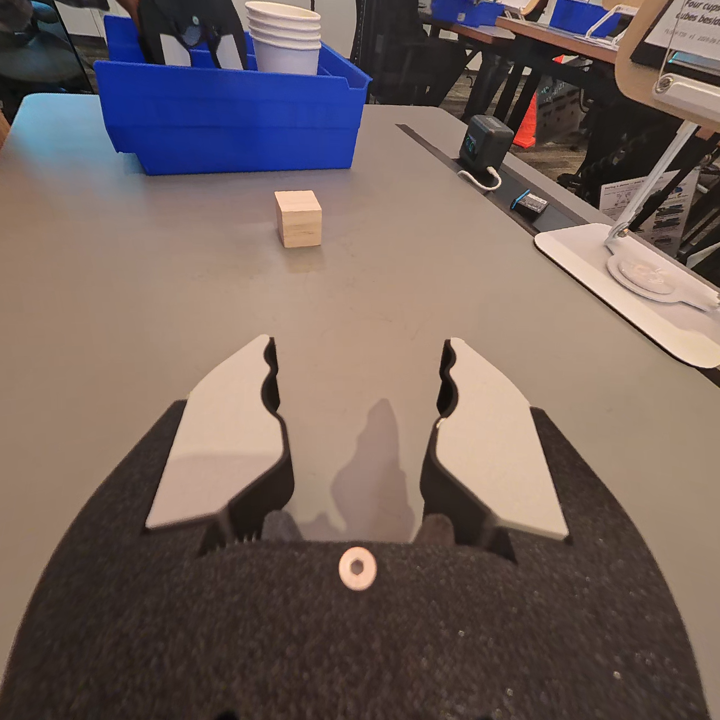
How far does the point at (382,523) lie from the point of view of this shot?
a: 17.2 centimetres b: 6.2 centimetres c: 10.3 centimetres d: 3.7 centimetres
a
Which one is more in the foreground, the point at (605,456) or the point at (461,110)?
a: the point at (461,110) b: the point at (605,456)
b
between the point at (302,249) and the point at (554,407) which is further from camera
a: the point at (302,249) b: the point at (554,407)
a
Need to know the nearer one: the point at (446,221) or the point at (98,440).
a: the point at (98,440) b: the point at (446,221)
a
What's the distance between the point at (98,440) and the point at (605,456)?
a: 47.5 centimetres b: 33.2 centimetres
b
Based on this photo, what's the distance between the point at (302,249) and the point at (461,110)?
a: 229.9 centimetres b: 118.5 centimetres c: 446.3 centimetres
c
